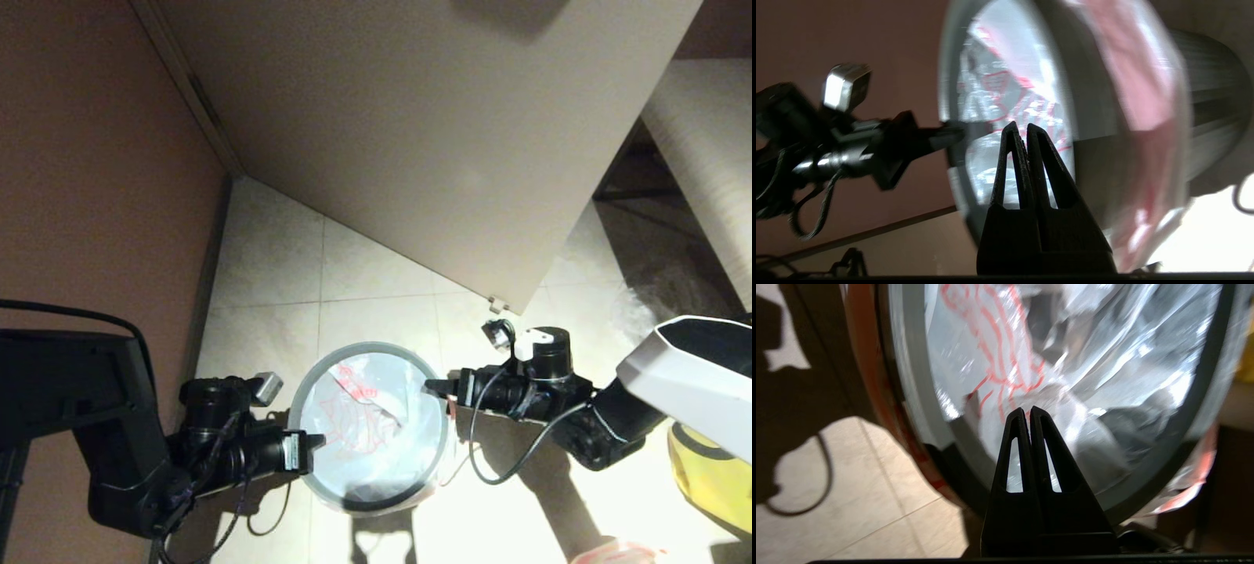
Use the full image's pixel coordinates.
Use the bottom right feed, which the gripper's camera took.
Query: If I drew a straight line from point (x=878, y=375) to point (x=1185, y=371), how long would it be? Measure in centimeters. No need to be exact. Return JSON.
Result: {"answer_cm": 23}
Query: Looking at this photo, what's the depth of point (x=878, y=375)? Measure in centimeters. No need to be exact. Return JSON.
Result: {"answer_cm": 11}
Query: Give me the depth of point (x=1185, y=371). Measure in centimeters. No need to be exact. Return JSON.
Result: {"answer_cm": 21}
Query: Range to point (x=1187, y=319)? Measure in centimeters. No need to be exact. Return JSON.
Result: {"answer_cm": 20}
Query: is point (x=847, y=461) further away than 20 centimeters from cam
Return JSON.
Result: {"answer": true}
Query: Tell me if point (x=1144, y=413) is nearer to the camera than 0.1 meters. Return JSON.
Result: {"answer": false}
